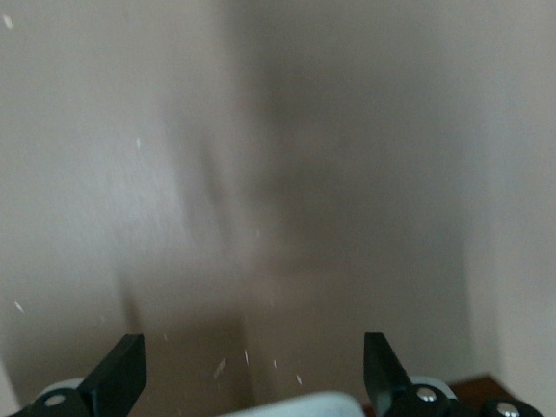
Q1. Estimate depth: the surface at (123, 169). Measure in centimeters. Return JSON.
A1. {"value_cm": 25.7}

Q2. Tell me how far into the scene the surface at (385, 104) sits, measured from the camera. Measure in centimeters. Return JSON.
A2. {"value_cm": 27.4}

Q3. Estimate how far from the lens the surface at (307, 102) is. Measure in centimeters. Return JSON.
A3. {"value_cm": 26.6}

Q4. Say how far the surface at (272, 68) is from the surface at (83, 126). Measure in centimeters. Return JSON.
A4. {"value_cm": 13.4}

Q5. What's the distance from my viewpoint to the surface at (83, 126)? Measure in centimeters. Return JSON.
A5. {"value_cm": 24.8}

